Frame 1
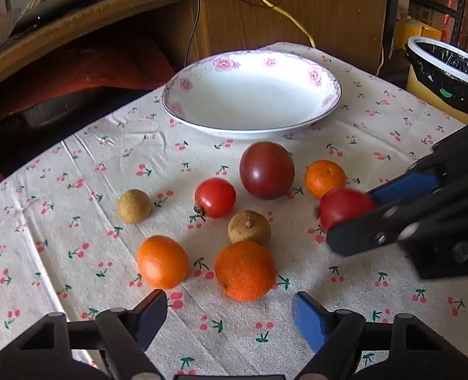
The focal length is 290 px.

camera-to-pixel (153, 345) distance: 13.8 centimeters
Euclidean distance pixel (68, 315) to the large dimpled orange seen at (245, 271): 12.1 centimeters
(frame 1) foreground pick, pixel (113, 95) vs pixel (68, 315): pixel (68, 315)
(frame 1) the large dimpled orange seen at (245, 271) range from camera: 14.2 centimeters
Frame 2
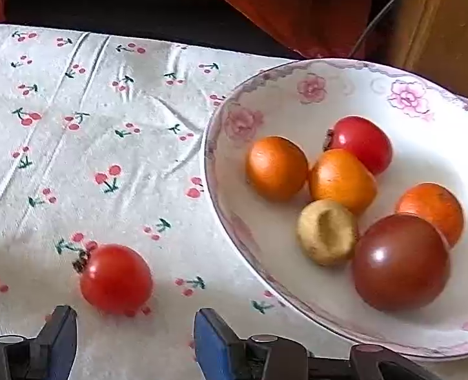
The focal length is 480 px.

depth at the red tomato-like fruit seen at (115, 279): 17.2 centimeters
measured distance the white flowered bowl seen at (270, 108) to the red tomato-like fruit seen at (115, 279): 12.8 centimeters
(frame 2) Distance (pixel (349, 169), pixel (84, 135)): 13.6 centimeters
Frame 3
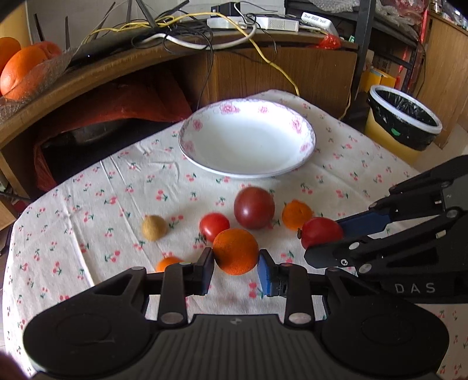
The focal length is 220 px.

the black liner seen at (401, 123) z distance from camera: 40.6 centimeters
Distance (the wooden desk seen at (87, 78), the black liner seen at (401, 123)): 65.0 centimeters
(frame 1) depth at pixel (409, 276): 15.7 centimeters
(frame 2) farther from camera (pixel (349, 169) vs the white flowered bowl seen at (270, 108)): the white flowered bowl seen at (270, 108)
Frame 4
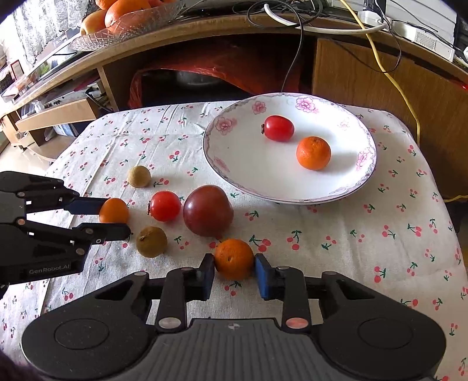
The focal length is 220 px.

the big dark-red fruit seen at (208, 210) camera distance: 16.1 centimeters
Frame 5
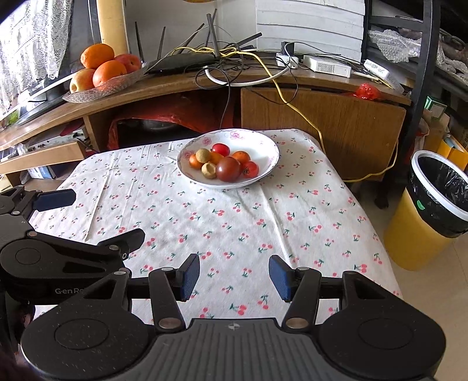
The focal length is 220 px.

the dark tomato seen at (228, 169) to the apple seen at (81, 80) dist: 41.7 centimeters
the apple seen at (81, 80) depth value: 34.5 centimeters
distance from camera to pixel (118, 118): 49.4 centimeters
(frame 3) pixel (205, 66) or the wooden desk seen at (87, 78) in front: the wooden desk seen at (87, 78)
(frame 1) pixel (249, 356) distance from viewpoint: 13.4 centimeters
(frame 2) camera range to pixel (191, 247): 21.2 centimeters
